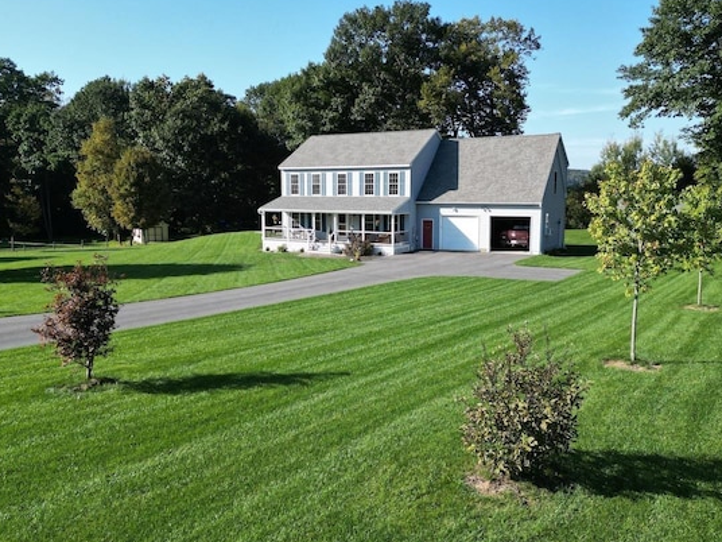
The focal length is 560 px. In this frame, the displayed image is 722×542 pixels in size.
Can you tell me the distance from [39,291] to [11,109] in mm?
63661

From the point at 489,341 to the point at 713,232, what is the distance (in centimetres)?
831

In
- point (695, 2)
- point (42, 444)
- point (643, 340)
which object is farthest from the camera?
point (695, 2)

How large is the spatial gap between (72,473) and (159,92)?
205 ft

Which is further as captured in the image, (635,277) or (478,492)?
(635,277)

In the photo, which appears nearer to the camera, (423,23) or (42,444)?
(42,444)

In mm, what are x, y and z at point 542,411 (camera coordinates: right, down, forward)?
(2017, 1564, 6225)

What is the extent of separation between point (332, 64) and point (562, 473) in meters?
55.8

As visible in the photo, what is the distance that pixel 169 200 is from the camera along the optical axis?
176 feet

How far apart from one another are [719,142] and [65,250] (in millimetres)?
50204

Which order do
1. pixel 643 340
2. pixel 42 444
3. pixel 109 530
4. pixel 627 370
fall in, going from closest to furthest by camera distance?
pixel 109 530
pixel 42 444
pixel 627 370
pixel 643 340

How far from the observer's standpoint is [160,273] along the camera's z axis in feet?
93.5

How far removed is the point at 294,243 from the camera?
4000 cm

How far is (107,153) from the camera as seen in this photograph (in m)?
53.6

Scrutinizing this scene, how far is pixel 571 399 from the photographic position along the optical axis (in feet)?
20.9

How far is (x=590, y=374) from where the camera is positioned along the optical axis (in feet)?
35.7

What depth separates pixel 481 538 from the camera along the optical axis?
562cm

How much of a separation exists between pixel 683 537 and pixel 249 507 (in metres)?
4.50

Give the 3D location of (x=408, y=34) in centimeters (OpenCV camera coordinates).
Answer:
(484, -2396, 5597)

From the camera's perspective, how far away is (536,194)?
117ft

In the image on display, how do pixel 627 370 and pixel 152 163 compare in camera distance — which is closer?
pixel 627 370

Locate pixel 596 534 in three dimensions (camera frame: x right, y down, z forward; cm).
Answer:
(238, 267, 569)

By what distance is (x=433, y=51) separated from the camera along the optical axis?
56888 mm
